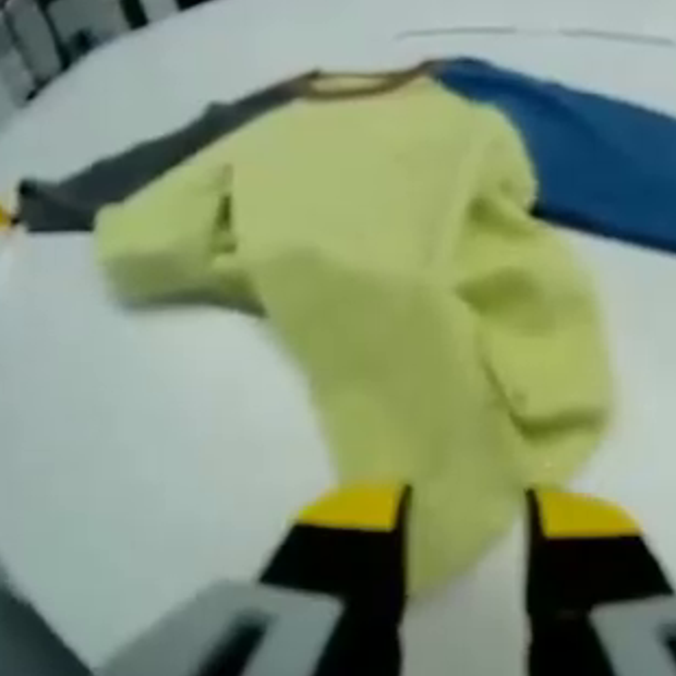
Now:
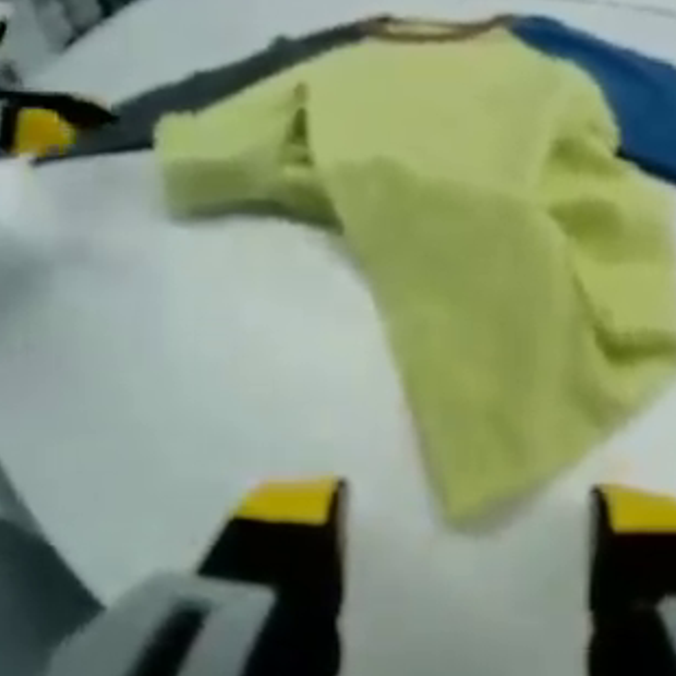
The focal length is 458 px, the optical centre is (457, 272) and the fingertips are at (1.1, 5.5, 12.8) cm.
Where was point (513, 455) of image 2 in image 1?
[432, 543]
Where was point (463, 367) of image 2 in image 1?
[388, 457]
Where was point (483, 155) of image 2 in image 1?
[398, 231]
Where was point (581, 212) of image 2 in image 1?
[496, 284]
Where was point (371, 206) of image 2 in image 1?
[295, 297]
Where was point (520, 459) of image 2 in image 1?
[439, 545]
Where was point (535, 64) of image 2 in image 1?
[455, 115]
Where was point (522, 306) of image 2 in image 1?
[435, 396]
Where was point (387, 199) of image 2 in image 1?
[309, 289]
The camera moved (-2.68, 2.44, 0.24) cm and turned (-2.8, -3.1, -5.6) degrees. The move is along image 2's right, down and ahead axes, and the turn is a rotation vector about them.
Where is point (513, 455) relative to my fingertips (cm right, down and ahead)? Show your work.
In image 1: (432, 543)
Lens distortion: too large to triangulate
Depth ~ 13.4 cm
Right of the camera ~ 1.7 cm
Down from the camera ~ 5.7 cm
Offset = (right, down, depth) - fingertips = (1.7, 5.7, 13.4) - (1.1, 5.5, 12.8) = (0.6, 0.2, 0.6) cm
If I closed now, would that point be between the fingertips? maybe
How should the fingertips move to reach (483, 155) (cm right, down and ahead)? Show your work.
In image 1: (398, 231)
Lens distortion: small
Corrected for the turn = (398, 231) rotated by (2.8, 3.1, 5.6) degrees = (428, 204)
Disparity in x = 428 - 483 = -55 px
Pixels from centre = 428 - 457 = -29 px
Depth = (focal length * move right - pixels from centre * move ahead) / disparity = (458 * (-2.68) - (-29) * 0.24) / (-55) = (-1227.44 - (-6.96)) / (-55) = -1220.48 / (-55) = 22.2 cm
Right of the camera = (x - centre x) * depth / focal length = (483 - 457) * 22.2 / 458 = 1.3 cm
Down from the camera = (y - centre y) * depth / focal length = (155 - 272) * 22.2 / 458 = -5.7 cm
Offset = (right, down, depth) - fingertips = (1.3, -5.7, 22.2) - (1.1, 5.5, 12.8) = (0.2, -11.2, 9.4) cm
If I closed now, would that point be between the fingertips? no
